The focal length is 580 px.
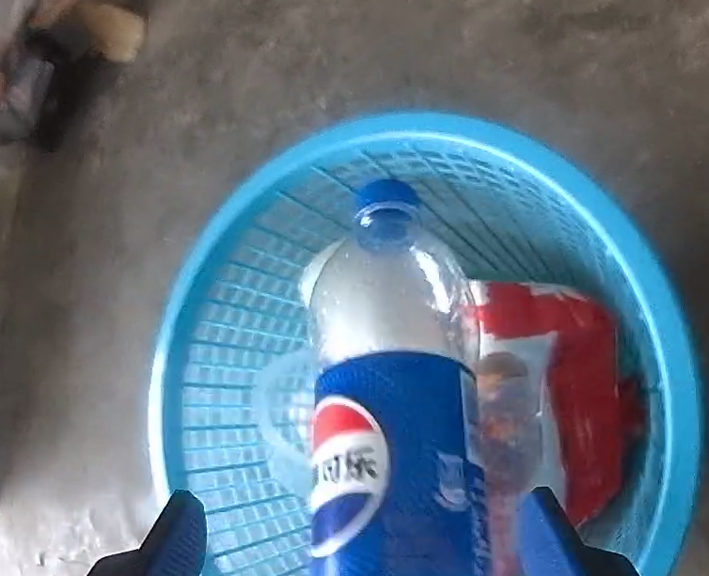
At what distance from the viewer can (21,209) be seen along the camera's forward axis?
38.58 inches

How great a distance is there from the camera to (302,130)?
558 millimetres

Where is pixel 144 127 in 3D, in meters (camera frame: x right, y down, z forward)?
(-0.288, -0.227, 0.741)

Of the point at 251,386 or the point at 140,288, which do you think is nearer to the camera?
the point at 251,386

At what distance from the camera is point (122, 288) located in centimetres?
70.5

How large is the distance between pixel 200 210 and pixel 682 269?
19.27 inches

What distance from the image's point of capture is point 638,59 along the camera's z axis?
0.377m

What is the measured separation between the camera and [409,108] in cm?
49.2

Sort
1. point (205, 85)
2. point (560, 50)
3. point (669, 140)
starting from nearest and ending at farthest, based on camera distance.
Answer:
point (669, 140) < point (560, 50) < point (205, 85)

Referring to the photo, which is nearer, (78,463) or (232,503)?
(232,503)

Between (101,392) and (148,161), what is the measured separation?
0.311 m

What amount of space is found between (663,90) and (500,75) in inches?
5.29

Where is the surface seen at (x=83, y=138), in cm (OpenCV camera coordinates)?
(-44.2, -25.6, 85.6)

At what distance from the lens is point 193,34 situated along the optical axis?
715 millimetres

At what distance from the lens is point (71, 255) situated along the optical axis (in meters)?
0.810

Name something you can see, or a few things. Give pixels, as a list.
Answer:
- clear Pepsi bottle (397, 456)
- blue mesh basket (199, 343)
- red snack wrapper (575, 381)

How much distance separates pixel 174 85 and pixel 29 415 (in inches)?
22.82

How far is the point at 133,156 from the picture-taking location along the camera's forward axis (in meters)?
0.742
